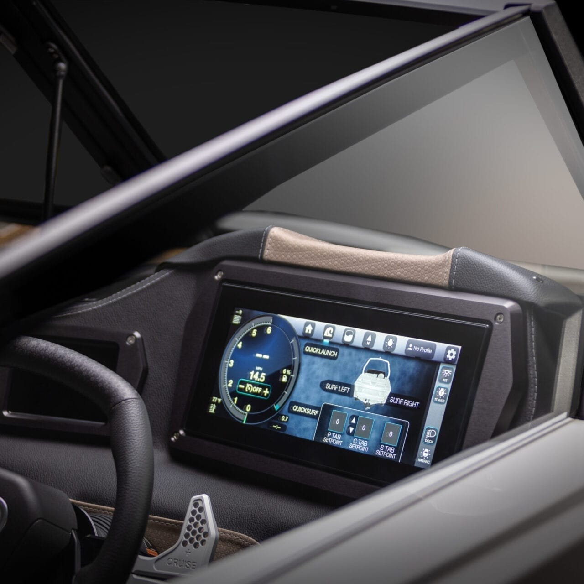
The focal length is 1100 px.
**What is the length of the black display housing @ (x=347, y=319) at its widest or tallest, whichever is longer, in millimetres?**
317 mm.

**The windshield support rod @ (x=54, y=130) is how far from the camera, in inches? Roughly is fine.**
63 in.

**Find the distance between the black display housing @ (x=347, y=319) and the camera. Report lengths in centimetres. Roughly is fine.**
125 cm.

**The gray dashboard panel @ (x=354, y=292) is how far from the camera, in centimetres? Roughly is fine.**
125 cm.

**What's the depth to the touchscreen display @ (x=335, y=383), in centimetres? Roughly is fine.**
123 cm.

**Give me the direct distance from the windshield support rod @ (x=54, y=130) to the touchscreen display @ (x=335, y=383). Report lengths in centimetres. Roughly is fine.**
63 cm.

